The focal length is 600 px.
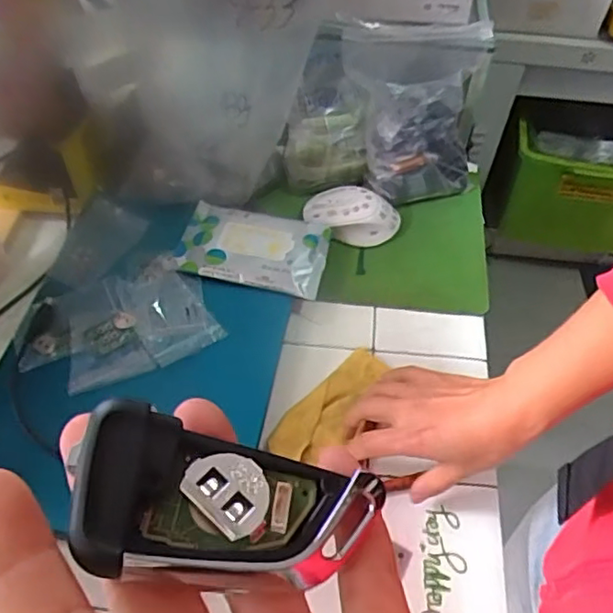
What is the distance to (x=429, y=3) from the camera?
23.82 inches

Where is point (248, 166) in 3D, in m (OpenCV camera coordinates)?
(-0.060, -0.143, 0.616)

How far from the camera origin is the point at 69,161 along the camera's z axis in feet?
1.99

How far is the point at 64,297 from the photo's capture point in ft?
1.82

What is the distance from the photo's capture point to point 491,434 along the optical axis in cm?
40.5

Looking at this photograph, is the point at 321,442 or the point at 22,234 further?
the point at 22,234

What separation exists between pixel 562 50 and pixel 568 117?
0.584ft

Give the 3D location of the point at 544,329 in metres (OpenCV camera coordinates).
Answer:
(0.513, 0.050, 1.300)

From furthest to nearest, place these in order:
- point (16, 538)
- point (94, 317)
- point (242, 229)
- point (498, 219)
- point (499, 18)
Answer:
point (498, 219) > point (499, 18) > point (242, 229) > point (94, 317) > point (16, 538)

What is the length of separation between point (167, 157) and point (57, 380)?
0.784 ft

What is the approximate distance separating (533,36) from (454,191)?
0.64 meters

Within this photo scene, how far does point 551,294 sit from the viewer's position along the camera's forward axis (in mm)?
1383

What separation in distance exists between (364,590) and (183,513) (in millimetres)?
46

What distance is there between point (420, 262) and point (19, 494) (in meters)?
0.53

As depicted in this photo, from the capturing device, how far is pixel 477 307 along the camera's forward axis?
0.59 meters

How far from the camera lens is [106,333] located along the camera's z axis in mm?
529

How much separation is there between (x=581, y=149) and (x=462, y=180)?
2.717 feet

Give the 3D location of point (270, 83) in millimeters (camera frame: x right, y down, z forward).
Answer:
(-36, -218, 592)

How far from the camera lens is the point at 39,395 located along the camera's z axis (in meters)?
0.50

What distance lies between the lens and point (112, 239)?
0.60 meters

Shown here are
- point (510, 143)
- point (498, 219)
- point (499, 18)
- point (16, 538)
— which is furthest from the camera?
point (498, 219)

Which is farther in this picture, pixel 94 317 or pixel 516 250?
pixel 516 250

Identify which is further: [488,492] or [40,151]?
[40,151]
